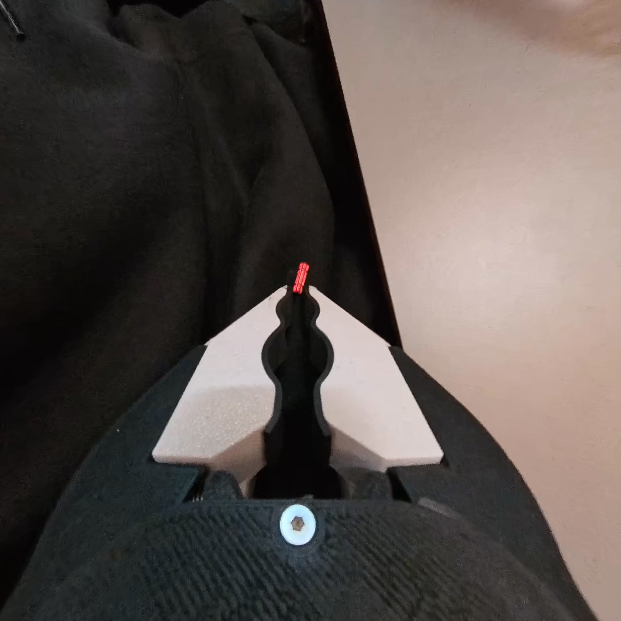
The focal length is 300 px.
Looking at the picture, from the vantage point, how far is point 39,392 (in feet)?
0.340

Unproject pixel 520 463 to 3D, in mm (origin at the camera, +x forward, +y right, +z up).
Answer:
(109, 74, -54)

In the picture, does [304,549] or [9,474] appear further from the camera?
[9,474]

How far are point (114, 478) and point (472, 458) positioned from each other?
2.90 inches

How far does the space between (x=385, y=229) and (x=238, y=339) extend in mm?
80

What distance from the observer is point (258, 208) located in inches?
5.68

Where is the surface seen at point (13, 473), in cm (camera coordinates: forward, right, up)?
(9.9, -10.4, -5.7)

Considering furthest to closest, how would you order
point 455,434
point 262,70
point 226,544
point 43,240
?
1. point 262,70
2. point 43,240
3. point 455,434
4. point 226,544

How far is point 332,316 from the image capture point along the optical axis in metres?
0.109

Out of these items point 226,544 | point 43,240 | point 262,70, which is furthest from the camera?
point 262,70

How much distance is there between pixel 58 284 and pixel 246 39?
0.160 meters

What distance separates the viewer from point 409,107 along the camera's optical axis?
13.8cm

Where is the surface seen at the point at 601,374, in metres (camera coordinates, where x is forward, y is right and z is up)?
(0.108, 0.099, -0.022)

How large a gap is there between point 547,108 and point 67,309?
0.656ft

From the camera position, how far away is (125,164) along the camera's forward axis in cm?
11.7

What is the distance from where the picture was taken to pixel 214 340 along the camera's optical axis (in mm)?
95

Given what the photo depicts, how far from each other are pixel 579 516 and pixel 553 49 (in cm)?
17.5

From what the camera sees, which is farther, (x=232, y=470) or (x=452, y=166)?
(x=452, y=166)

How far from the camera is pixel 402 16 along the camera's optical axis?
145mm

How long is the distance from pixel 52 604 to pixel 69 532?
0.012 m

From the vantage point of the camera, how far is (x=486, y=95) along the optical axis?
131 mm

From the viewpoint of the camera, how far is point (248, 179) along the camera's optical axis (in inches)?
6.00

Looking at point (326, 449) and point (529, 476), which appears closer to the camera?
point (326, 449)
